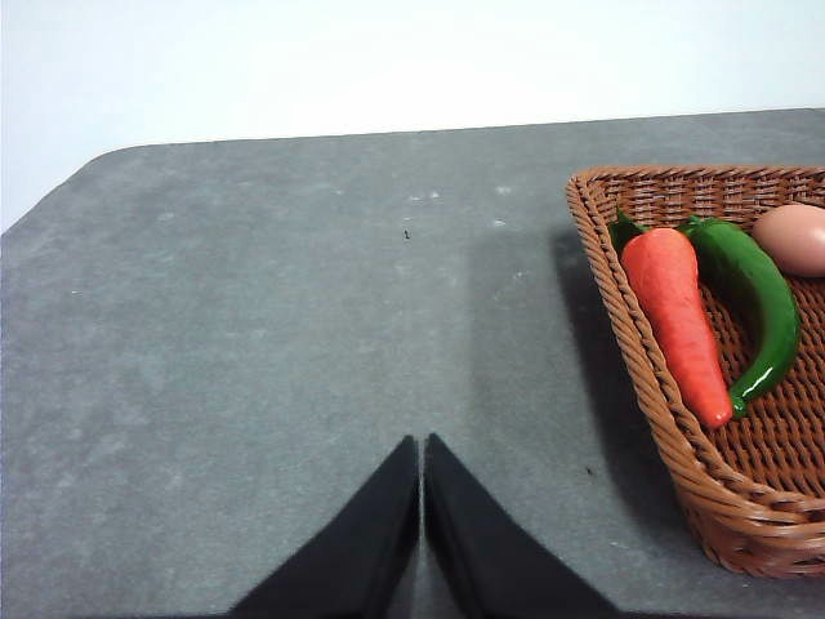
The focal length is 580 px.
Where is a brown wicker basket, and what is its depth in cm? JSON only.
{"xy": [761, 463], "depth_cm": 25.4}
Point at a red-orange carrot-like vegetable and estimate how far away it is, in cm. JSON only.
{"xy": [660, 265], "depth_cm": 32.7}
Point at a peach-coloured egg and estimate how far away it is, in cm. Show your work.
Position in the image: (789, 231)
Edge pixels: (788, 204), (788, 274)
Size in pixels = 274 − 204 = 70 px
Actual size ≈ 4.6 cm
Distance from the camera = focal length × actual size / size in pixels = 580 × 4.6 / 70 = 38.1 cm
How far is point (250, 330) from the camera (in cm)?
37.3
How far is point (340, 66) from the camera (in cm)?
67.6
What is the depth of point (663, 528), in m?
0.242
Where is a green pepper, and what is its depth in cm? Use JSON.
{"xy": [740, 274], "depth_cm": 33.5}
